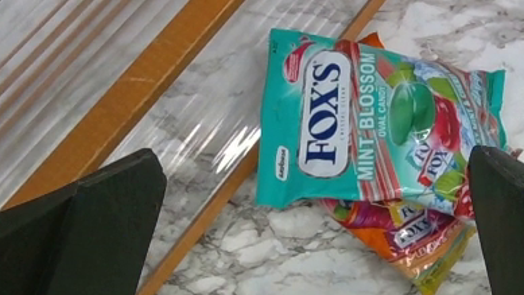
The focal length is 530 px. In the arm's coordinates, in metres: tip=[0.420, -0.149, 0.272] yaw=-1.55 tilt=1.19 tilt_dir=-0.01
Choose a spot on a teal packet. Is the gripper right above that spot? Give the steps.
Teal packet: pixel (367, 123)
Spot straight below the gripper: (307, 224)
Error right in the image ≈ 0.038 m
Error up in the image ≈ 0.059 m
Image right, in the arm's axes = (cos(yaw), sin(yaw)) = (cos(-1.55), sin(-1.55)) = (0.021, -1.000)
Image up, in the arm's axes = (-sin(yaw), cos(yaw)) = (1.000, 0.021)
Move = error right × image right + error up × image up = 0.038 × (0.021, -1.000) + 0.059 × (1.000, 0.021) = (0.060, -0.037) m
New position = tip + move = (0.420, -0.149) + (0.060, -0.037) = (0.480, -0.186) m
Distance to move = √(0.060² + (-0.037)²) = 0.070 m
Lined up (within 0.02 m)? 0.070 ≥ 0.02, so no
